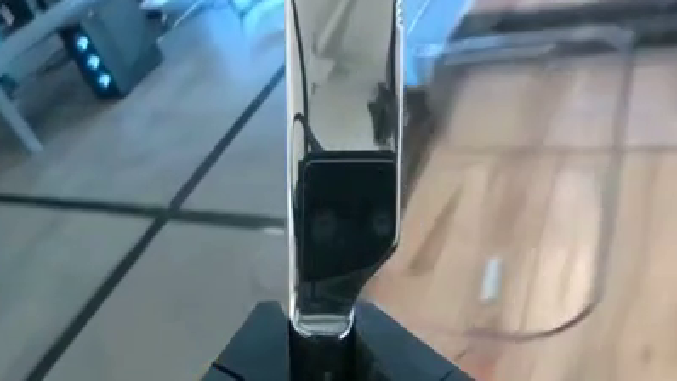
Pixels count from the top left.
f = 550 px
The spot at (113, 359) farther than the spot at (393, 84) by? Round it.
1.5 m
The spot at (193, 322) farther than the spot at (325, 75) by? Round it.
1.5 m
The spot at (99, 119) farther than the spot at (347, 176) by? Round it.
3.0 m
